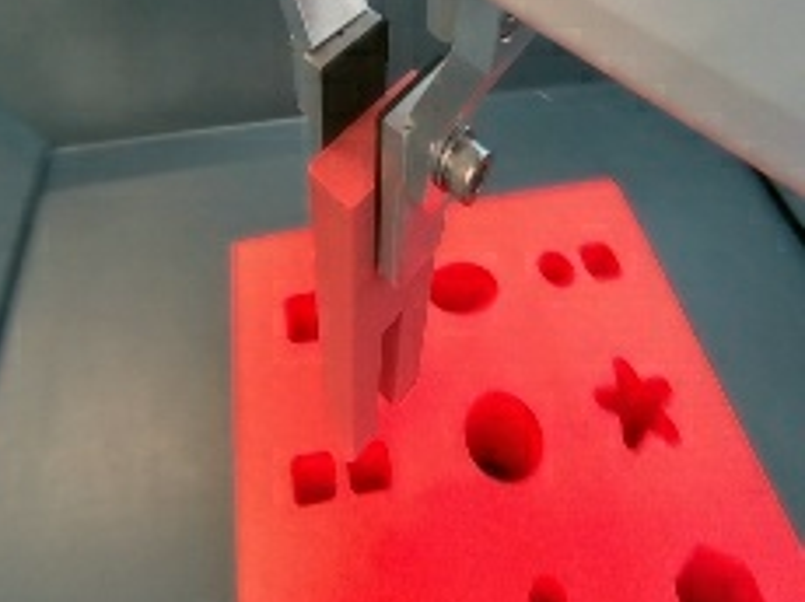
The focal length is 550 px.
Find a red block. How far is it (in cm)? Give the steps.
Position in the image: (565, 554)
Edges: (239, 483), (768, 483)
Size in pixels = 768 - 239 = 529 px
Physical size ≈ 22.8 cm
Distance = focal length * physical size / size in pixels = 550 * 22.8 / 529 = 23.7 cm
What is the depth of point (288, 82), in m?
0.43
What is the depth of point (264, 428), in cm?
25.3
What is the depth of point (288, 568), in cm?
22.2
